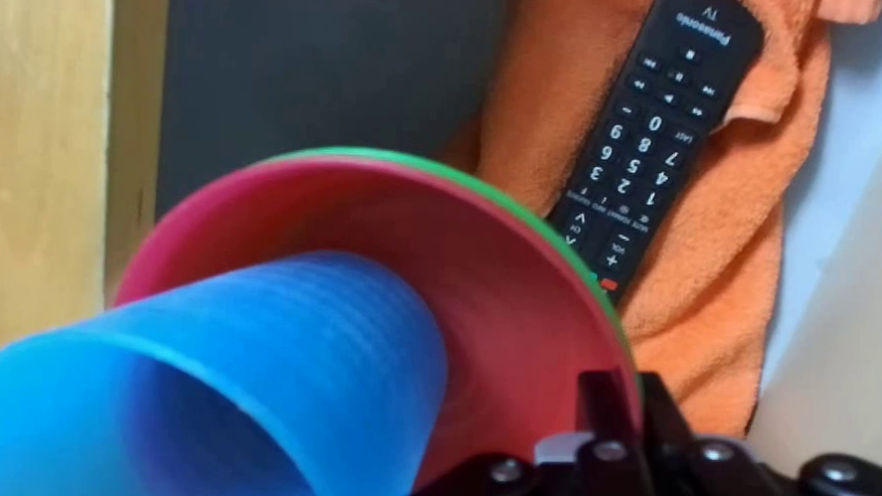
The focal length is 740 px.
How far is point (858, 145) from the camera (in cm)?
36.1
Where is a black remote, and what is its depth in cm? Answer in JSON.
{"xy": [698, 45], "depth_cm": 32.3}
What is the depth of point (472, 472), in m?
0.12
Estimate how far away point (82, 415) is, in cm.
16.1
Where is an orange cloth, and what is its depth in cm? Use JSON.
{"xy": [702, 294], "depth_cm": 38.5}
